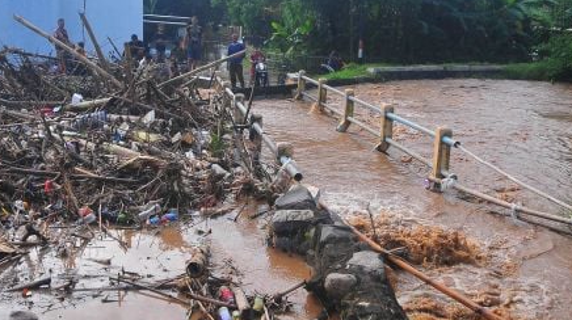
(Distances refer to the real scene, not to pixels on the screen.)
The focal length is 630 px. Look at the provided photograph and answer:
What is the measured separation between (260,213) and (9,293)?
2936 millimetres

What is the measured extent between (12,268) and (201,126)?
458cm

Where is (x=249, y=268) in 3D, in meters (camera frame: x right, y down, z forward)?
(-0.33, 0.96, 5.70)

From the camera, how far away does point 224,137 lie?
29.9 ft

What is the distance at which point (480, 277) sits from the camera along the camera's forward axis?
5851 mm

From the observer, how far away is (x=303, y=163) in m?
10.0

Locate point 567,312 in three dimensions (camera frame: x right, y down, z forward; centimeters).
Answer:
(223, 121, 529)

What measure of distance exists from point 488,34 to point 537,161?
1768 centimetres

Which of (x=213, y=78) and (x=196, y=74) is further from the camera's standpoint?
(x=213, y=78)

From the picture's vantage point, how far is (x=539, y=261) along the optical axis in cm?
632

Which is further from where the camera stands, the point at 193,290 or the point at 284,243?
the point at 284,243

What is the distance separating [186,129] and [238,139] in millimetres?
1355

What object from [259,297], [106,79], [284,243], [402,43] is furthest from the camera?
[402,43]

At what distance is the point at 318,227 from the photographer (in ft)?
18.7

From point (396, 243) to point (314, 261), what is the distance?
1.10 meters

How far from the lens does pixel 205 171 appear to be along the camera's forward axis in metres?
7.79

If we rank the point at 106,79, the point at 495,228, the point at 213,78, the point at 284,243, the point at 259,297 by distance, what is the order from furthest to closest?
the point at 213,78 → the point at 106,79 → the point at 495,228 → the point at 284,243 → the point at 259,297

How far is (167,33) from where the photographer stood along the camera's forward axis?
76.1 ft

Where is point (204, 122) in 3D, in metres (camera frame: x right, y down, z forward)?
(-1.26, -0.57, 9.66)

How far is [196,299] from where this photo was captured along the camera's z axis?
15.9ft

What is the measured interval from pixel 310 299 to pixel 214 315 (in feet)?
2.71

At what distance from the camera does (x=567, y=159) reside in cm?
1114

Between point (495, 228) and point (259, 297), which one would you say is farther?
point (495, 228)
